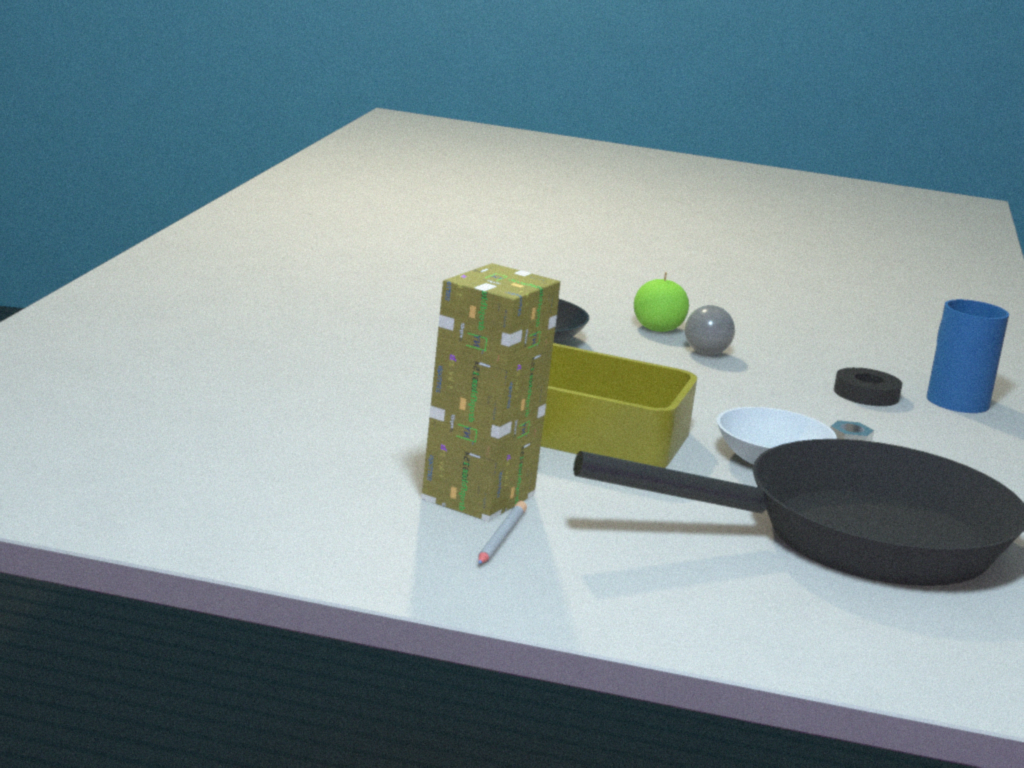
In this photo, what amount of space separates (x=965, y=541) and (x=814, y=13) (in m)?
2.594

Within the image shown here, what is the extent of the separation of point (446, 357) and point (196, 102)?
8.784ft

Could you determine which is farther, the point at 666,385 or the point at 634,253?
the point at 634,253

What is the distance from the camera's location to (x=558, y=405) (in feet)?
5.398

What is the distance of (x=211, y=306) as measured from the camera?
1.960m

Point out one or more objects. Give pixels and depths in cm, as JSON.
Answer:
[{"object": "box", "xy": [489, 389], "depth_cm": 145.1}]

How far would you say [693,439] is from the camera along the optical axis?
1726 millimetres

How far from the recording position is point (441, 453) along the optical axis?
4.893 feet

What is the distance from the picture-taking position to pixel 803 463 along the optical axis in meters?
1.619

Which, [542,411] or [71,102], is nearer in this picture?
[542,411]

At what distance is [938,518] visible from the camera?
159.1 cm

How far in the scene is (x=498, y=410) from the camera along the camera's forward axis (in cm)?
145.2

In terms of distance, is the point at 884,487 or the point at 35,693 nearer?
the point at 884,487

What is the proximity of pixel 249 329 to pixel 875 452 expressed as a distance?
68.6cm

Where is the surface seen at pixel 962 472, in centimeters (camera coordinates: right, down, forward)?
(41.3, 8.1, 160.8)

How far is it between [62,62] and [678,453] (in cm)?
267.0

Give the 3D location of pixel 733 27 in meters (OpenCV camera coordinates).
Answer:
(0.498, -0.802, 3.945)

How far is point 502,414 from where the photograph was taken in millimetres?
1454
